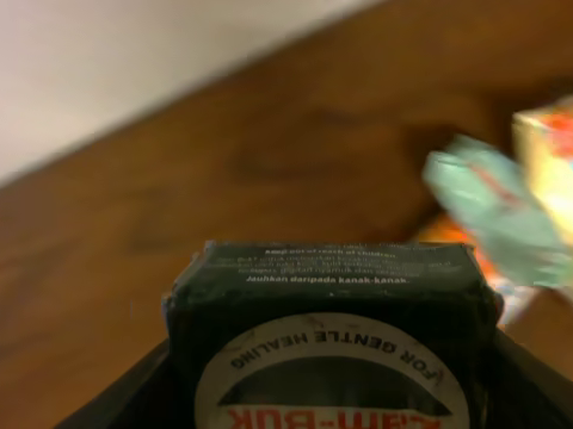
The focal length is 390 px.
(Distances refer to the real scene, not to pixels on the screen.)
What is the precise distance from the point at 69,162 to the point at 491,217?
31.4cm

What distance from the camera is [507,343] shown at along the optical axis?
0.072 meters

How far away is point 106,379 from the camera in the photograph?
0.278m

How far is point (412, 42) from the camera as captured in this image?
12.61 inches

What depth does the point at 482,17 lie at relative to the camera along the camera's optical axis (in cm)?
32.1

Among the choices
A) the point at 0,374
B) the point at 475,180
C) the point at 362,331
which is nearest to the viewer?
the point at 362,331

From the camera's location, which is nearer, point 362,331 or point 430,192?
point 362,331

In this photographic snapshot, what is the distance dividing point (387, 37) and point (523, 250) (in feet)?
0.675

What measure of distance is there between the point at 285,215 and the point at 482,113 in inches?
7.09

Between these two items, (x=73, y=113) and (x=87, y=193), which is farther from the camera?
(x=87, y=193)

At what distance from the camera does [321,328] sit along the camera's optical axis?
0.064m

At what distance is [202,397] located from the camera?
7.2 centimetres

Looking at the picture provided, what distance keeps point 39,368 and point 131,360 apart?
2.51 inches

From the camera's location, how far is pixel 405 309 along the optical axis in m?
0.062

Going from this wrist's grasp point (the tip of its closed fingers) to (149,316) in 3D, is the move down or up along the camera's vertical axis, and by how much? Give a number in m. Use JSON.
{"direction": "down", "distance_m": 0.039}

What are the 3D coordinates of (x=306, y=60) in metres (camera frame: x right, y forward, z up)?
(0.017, 0.323, 0.130)

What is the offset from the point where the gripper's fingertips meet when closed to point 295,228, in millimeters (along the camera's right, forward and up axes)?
(-1, 198, 24)

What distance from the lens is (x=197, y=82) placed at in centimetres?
32.2

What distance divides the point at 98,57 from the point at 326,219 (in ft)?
0.607

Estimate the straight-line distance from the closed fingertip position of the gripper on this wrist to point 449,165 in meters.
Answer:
0.191

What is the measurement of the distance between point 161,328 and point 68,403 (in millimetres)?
78

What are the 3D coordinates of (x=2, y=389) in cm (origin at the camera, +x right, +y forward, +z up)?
(-19.4, 28.3, -12.0)

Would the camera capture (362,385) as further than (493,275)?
No

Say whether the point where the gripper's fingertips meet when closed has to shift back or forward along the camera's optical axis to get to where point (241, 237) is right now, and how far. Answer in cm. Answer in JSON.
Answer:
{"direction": "forward", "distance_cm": 20.0}

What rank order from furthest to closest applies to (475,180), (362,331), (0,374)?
(0,374), (475,180), (362,331)

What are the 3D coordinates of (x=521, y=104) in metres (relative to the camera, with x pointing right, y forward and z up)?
(0.193, 0.301, 0.091)

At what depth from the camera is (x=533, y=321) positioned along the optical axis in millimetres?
263
